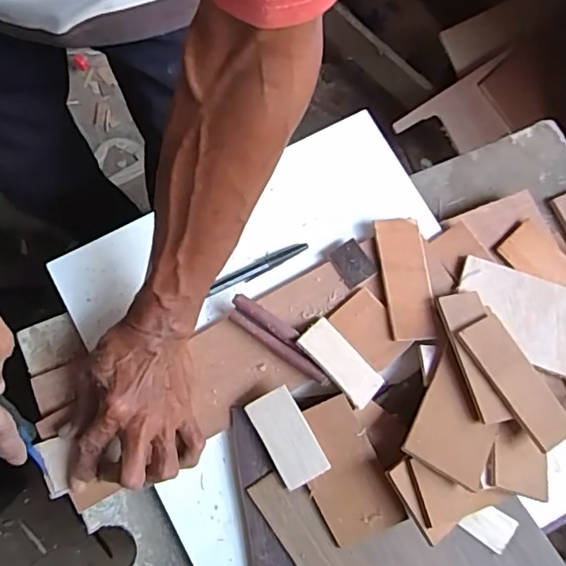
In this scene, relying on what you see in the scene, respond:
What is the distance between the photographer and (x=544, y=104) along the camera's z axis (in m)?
1.068

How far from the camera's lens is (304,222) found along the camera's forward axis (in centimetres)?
52.3

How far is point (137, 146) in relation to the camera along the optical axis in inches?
46.37

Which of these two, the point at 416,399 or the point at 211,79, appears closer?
the point at 211,79

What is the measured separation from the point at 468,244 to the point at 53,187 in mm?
496

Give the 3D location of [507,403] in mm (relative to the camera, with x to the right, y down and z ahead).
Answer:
(175, 96, 449)

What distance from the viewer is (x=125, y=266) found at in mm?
500

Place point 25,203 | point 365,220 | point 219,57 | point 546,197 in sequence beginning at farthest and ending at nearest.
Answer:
point 25,203 → point 546,197 → point 365,220 → point 219,57

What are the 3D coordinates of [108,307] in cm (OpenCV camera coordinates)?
(-15.7, 2.3, 48.6)

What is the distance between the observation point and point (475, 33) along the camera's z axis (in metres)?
1.137

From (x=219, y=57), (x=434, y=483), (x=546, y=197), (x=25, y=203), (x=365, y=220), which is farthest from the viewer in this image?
(x=25, y=203)

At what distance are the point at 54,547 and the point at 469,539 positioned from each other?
2.483ft

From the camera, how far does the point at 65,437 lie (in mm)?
431

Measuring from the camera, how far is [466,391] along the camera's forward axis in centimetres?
45.9

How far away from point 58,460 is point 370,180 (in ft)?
1.230

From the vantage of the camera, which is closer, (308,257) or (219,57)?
(219,57)

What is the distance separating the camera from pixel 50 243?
109.5cm

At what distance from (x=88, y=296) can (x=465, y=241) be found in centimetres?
34.7

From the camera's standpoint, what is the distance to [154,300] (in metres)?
0.407

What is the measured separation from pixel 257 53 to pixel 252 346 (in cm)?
25.7

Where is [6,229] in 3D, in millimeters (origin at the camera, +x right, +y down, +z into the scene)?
(-542, -104, 1054)

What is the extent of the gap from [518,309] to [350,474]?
212mm
